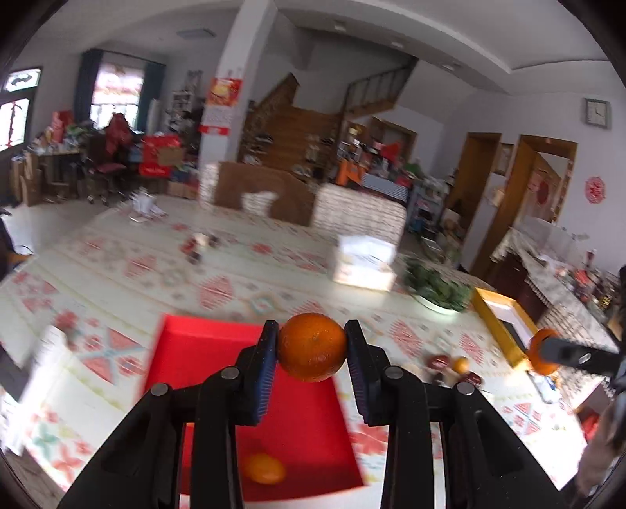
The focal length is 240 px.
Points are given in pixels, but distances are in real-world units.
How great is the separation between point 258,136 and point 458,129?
12.057ft

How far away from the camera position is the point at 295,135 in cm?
370.0

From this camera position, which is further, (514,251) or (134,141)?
(134,141)

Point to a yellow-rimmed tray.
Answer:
(497, 325)

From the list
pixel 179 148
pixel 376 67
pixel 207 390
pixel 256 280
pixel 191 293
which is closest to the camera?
pixel 207 390

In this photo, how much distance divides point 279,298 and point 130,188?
3627 mm

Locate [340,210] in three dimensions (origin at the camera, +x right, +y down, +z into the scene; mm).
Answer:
(123, -230, 1014)

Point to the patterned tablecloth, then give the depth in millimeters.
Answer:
(219,290), 425 millimeters

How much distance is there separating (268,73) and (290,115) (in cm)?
140.0

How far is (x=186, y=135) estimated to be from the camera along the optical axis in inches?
89.53

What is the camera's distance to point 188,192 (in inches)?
85.80

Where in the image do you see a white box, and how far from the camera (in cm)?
(362, 260), 54.3 cm

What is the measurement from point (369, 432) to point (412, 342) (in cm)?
22.5

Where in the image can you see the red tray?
(204,349)

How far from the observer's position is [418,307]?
0.541 meters

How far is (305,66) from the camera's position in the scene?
13.137 ft

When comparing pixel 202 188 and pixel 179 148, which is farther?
pixel 179 148

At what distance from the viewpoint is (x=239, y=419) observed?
2.67 inches

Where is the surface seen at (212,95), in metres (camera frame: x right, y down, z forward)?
(-1.083, -1.833, 1.981)

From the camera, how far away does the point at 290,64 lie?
3857 mm

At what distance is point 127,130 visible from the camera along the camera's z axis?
2.190 metres

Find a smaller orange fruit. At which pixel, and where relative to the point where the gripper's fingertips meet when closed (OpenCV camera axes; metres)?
(264,468), offset (-0.045, 0.157, 0.032)
